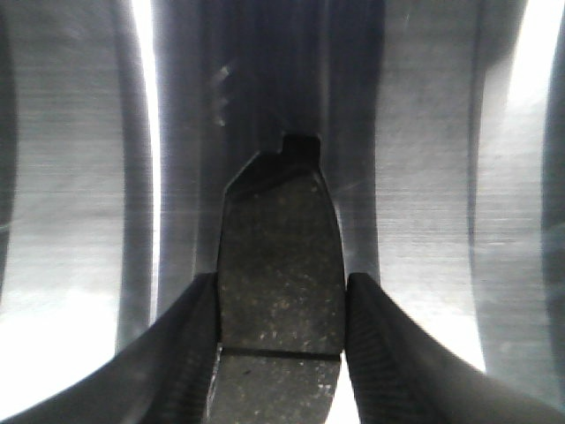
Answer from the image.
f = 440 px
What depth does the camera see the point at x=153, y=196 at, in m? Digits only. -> 0.151
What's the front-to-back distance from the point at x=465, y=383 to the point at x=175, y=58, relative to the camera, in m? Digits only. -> 0.068
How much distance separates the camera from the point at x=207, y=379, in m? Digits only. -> 0.105
